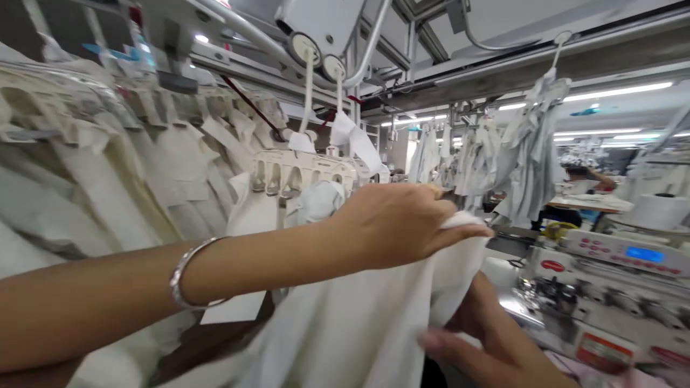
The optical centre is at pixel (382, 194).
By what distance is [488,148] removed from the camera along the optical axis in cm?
159.4

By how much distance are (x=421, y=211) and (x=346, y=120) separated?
1.088ft

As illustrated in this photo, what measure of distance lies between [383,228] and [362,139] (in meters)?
0.295

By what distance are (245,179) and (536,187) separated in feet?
5.120

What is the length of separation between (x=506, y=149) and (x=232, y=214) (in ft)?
4.876

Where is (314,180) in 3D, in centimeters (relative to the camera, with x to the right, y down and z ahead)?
(-14.1, -3.8, 35.9)

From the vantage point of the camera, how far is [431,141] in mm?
1795

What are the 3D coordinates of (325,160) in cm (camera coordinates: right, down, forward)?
(-11.0, -8.7, 33.6)

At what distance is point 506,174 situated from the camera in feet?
4.379

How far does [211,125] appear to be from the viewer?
505 millimetres

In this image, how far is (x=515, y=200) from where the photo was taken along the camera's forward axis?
4.114 ft

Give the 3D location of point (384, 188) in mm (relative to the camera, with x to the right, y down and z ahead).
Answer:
(2, -6, 132)

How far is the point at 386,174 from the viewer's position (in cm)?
39.1

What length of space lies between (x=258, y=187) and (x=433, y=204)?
0.469 metres

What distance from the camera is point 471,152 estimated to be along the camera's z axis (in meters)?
2.023

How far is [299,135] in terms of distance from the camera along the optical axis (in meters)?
0.338

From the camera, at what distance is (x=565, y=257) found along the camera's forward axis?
0.330m
